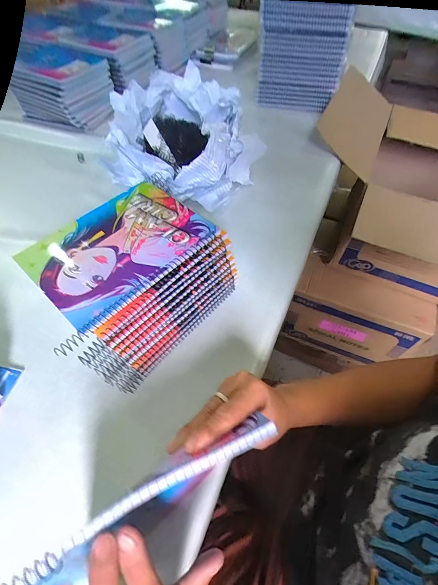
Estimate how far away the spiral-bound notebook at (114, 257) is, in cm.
35.1
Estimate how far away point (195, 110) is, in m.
0.554
